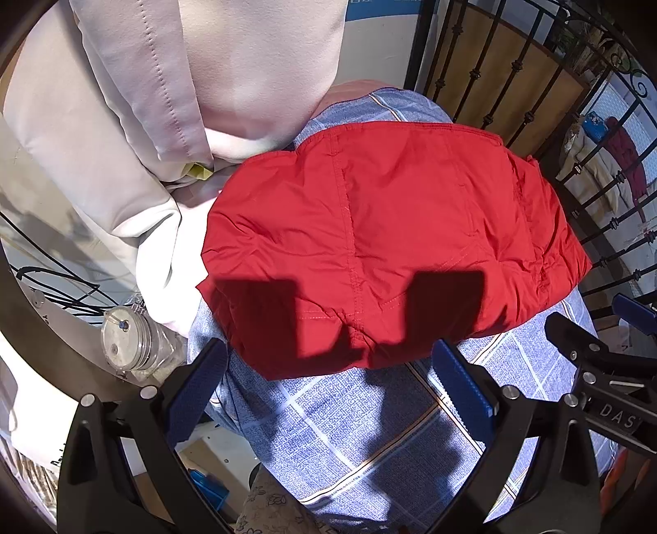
Question: Which is further off, the red garment located at 390,242 or the pale curtain located at 173,82?
Answer: The red garment

Question: What's the depth of the spot at 319,421 in this frame (mm)?
Answer: 286 mm

Question: In three-dimensional space, how far apart are the pale curtain located at 173,82 and the blue checked cloth located at 353,431 (mm)?
Answer: 416 mm

